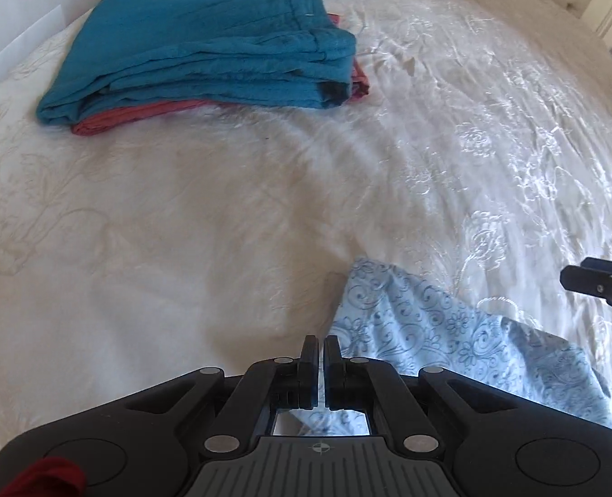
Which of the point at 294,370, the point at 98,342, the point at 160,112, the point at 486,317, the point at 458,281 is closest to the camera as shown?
the point at 294,370

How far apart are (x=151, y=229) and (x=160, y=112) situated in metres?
0.131

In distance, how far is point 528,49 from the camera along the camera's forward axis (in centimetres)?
59.2

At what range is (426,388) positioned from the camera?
0.082 metres

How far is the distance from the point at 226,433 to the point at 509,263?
280 mm

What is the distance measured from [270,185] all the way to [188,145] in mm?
83

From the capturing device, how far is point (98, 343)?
0.573 feet

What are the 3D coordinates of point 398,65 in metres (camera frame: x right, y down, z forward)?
(0.117, -0.240, 0.382)

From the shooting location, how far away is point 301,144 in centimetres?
28.6

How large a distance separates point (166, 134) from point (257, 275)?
0.159 m

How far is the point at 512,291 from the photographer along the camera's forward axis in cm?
24.8

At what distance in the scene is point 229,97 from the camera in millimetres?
280

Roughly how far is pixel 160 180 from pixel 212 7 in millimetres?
225

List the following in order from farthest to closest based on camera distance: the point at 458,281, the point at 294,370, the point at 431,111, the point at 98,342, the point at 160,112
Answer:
the point at 431,111 → the point at 160,112 → the point at 458,281 → the point at 98,342 → the point at 294,370

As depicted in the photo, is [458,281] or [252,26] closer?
[458,281]

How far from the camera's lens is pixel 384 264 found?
22.2 cm

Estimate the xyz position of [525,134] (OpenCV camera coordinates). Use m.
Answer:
(0.294, -0.159, 0.368)

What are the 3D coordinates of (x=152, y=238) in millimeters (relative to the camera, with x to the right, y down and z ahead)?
(-106, -8, 216)

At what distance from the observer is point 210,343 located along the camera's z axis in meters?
0.195

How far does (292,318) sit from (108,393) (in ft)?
0.416

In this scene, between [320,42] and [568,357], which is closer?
[568,357]

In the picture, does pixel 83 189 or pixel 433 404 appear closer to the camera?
pixel 433 404

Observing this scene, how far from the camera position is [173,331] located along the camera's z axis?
193mm
